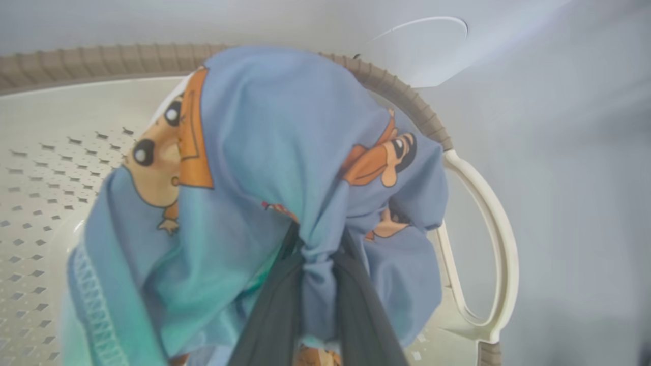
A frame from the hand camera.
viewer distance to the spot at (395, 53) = 19.9cm
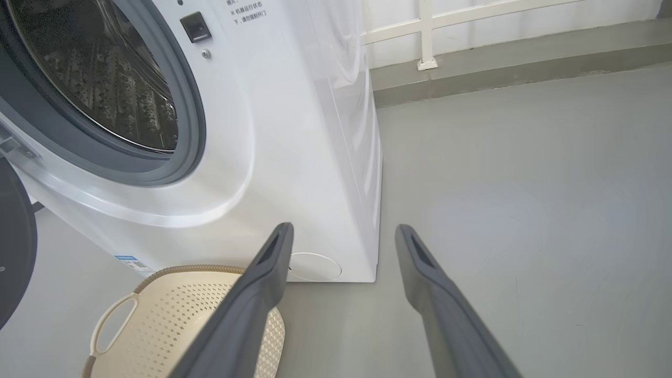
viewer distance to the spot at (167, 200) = 40.7cm
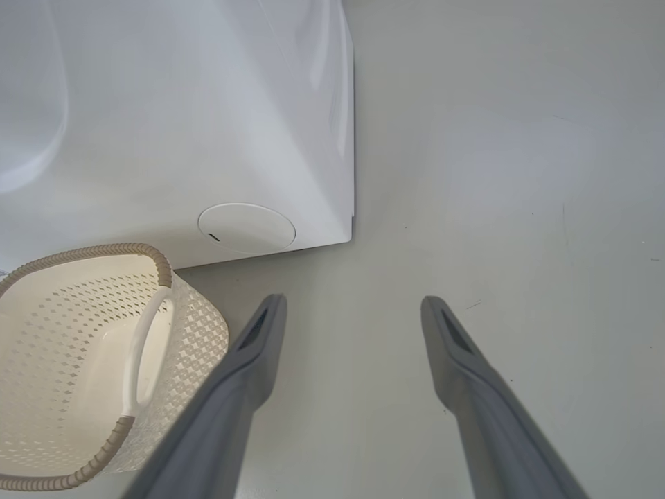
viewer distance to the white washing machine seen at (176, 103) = 23.5cm
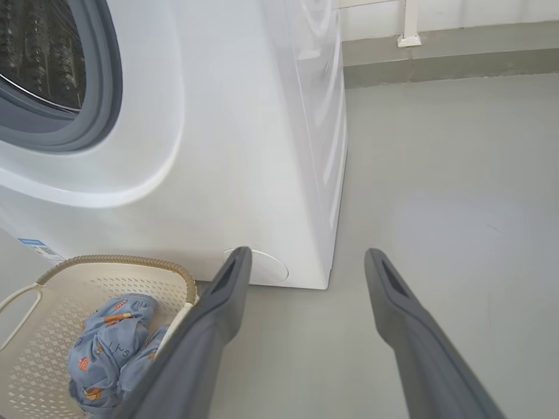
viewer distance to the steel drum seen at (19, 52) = 47.6cm
